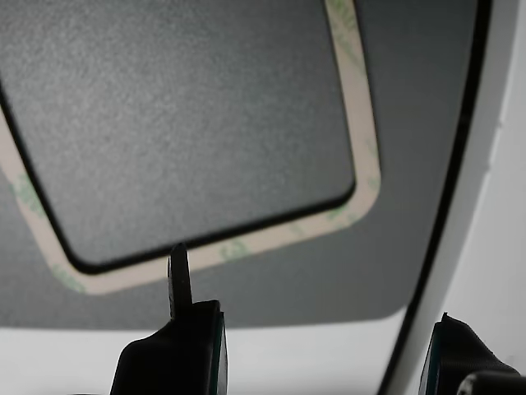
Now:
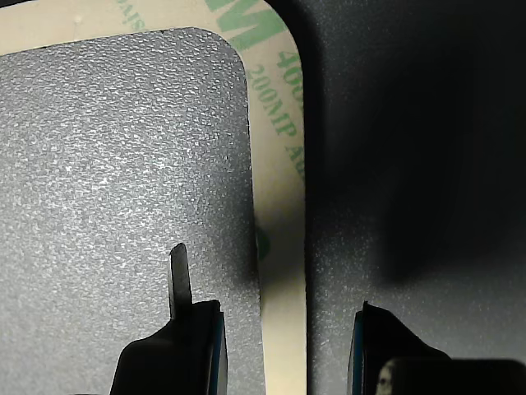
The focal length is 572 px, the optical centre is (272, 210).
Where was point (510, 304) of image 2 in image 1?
out of view
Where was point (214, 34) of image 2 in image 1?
out of view
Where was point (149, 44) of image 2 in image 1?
out of view
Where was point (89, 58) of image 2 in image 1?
out of view
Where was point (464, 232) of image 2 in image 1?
out of view
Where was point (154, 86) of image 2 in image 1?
out of view
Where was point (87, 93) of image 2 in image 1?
out of view
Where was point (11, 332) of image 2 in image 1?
out of view
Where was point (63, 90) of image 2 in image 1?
out of view
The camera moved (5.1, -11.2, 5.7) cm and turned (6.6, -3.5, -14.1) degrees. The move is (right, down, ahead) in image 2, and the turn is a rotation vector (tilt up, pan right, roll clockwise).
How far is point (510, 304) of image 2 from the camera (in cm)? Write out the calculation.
Match in image 1: out of view, so can't triangulate
Depth ≈ 14.0 cm
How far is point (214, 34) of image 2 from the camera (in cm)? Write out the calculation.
Match in image 1: out of view, so can't triangulate
Depth ≈ 11.0 cm
